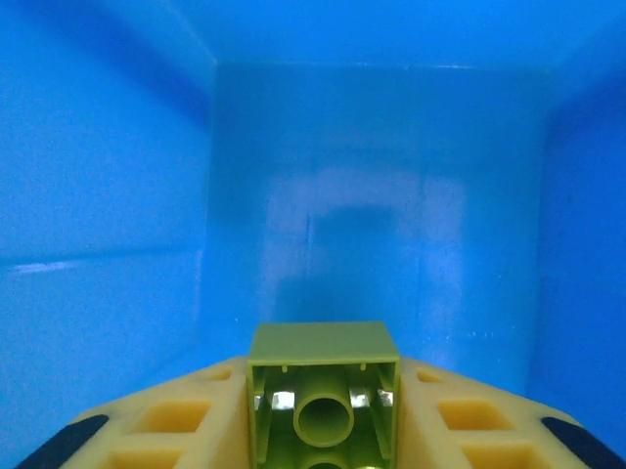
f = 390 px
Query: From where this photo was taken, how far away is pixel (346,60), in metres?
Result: I'd estimate 0.14 metres.
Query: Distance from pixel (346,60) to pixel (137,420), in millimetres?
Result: Roughly 128 millimetres.
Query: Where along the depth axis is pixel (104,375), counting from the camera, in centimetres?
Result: It's roughly 10 centimetres from the lens.
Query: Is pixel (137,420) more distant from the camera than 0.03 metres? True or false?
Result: true
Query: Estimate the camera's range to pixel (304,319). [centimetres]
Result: Close to 15 centimetres.
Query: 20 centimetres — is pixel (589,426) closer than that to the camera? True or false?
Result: true
